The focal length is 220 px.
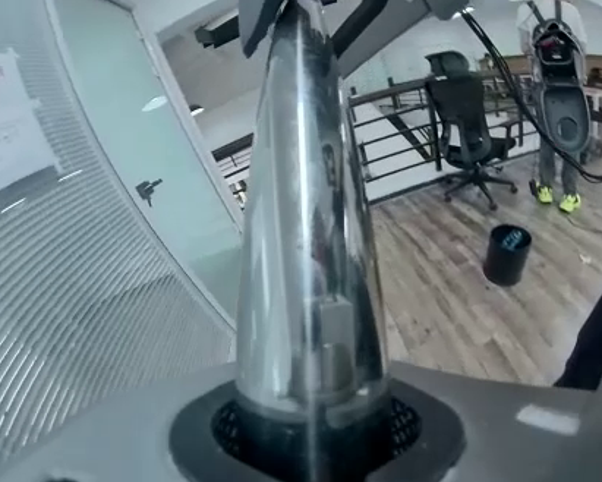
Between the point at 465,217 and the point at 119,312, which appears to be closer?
the point at 119,312

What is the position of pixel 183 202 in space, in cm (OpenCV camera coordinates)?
(-65.7, -21.6, 115.0)

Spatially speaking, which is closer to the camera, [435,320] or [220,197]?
[435,320]

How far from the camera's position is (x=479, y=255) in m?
1.125

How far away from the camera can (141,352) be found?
578 millimetres

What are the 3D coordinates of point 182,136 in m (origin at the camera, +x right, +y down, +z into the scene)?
(-0.818, -0.720, 1.343)

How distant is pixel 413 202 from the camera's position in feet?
6.031

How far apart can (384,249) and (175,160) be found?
1.468 metres

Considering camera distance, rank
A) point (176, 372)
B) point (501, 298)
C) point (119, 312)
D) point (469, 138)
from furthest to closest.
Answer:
point (469, 138)
point (501, 298)
point (176, 372)
point (119, 312)

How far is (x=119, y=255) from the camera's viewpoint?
0.624 meters

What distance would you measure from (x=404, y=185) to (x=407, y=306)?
1.381 metres

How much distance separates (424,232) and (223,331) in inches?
57.84

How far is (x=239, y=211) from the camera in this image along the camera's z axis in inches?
76.21

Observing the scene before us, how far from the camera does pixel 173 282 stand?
85.7 centimetres

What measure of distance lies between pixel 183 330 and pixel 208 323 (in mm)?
181

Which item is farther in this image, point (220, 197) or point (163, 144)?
point (220, 197)

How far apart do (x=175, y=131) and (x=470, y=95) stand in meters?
1.923

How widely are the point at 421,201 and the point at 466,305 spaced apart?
1.143 meters

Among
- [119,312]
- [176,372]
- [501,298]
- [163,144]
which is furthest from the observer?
[163,144]

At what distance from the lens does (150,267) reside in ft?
2.470

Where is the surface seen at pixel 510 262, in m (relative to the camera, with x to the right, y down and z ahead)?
(1.027, 0.104, 0.833)

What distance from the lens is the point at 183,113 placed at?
1.404 meters

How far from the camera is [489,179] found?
5.244ft
